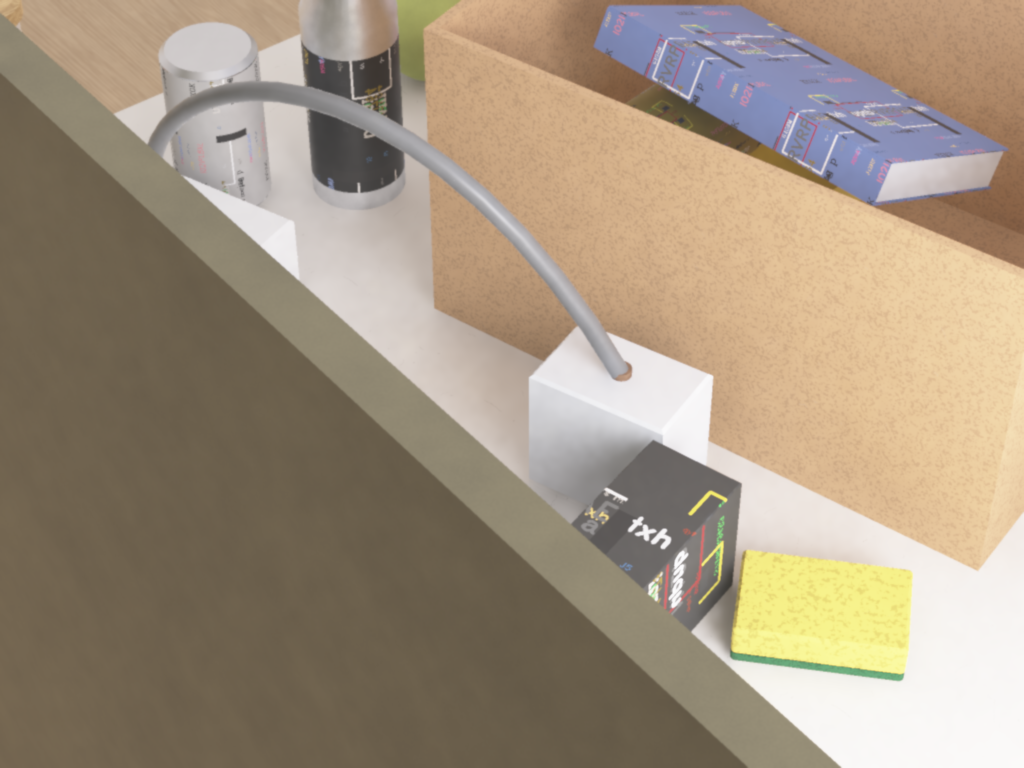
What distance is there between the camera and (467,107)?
132.5cm

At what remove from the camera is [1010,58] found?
1430 mm

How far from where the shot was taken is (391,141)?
3.909ft

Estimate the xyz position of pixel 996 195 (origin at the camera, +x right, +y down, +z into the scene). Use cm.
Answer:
(33.0, -12.8, 150.2)

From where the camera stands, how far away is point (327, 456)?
746 mm

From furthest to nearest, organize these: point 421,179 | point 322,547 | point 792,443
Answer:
point 421,179 → point 792,443 → point 322,547

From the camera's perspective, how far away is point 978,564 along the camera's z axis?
1282 millimetres

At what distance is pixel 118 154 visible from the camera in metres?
0.80

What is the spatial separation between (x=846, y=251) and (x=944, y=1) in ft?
1.01

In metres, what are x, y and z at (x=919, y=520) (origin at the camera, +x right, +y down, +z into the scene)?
(0.239, 0.080, 1.291)

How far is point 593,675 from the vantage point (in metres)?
0.65

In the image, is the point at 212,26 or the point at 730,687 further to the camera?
the point at 212,26

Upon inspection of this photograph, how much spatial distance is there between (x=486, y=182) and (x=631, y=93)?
0.783 ft

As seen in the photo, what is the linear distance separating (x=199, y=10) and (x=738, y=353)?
2.06 meters

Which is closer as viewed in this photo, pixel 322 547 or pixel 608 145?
pixel 322 547

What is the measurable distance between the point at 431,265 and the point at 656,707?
0.88m

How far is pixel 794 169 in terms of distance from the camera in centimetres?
153.9

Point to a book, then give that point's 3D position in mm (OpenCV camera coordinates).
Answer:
(801,101), at (171, -167, 1303)
